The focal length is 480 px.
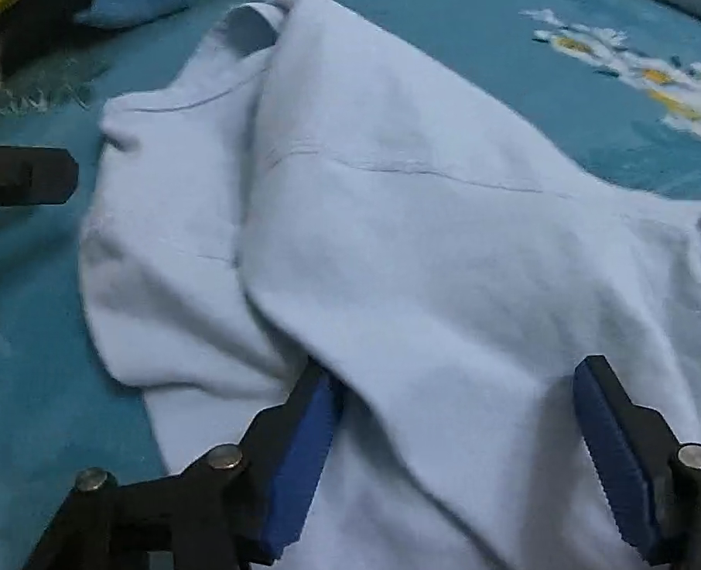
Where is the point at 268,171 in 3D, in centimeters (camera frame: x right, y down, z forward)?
(-2.6, -3.4, 14.2)

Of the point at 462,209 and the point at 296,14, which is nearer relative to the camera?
the point at 462,209

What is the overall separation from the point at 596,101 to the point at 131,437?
0.280 m

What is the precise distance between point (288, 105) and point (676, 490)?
0.152 metres

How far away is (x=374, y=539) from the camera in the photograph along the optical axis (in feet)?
0.340

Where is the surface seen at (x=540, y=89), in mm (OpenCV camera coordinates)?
(105, -112, 239)

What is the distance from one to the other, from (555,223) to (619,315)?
3.4 cm

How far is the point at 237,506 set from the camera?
0.074 meters

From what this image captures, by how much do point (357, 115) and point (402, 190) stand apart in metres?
0.033

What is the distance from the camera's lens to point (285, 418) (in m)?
0.095

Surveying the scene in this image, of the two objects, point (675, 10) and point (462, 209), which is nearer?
point (462, 209)

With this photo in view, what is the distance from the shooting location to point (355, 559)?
0.102 meters

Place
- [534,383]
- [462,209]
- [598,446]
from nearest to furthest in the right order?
[598,446] → [534,383] → [462,209]

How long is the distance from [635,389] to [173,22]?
13.21 inches

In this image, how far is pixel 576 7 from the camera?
1.068 feet

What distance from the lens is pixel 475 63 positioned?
0.826 feet

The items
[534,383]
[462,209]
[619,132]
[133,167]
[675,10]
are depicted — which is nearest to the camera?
[534,383]

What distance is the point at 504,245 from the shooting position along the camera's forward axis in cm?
12.7

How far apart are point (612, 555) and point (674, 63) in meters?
0.362

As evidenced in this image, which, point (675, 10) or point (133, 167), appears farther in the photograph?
point (675, 10)

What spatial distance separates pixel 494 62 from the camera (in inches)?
10.05

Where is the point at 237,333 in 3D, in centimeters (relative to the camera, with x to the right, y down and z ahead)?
(-3.1, 1.3, 12.8)

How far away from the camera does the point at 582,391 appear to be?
4.05 inches
